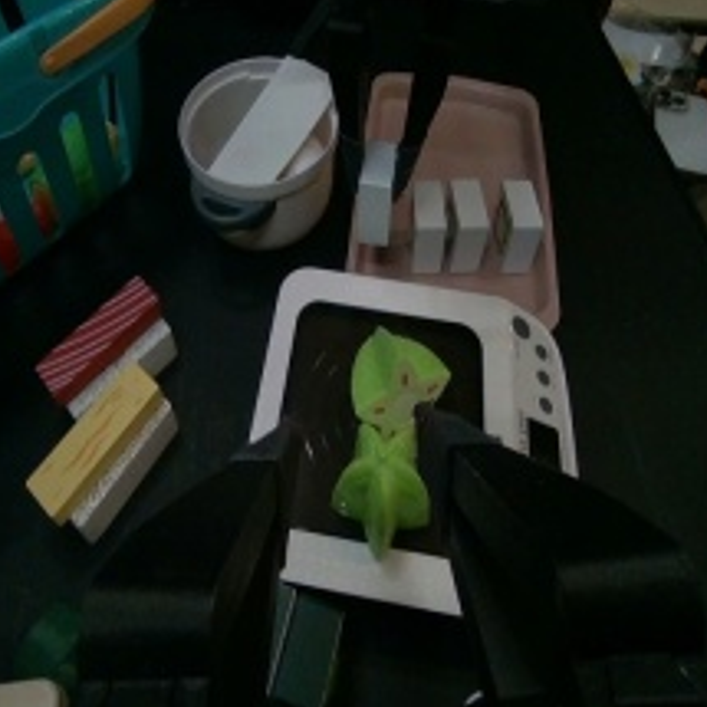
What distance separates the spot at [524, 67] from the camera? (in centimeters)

51.0 centimeters.

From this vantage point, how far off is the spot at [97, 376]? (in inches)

12.2 inches.

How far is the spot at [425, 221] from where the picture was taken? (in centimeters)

35.8 centimeters.

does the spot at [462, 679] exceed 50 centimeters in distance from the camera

No.

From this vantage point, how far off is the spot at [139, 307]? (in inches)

12.6 inches.

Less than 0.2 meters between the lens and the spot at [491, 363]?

No.

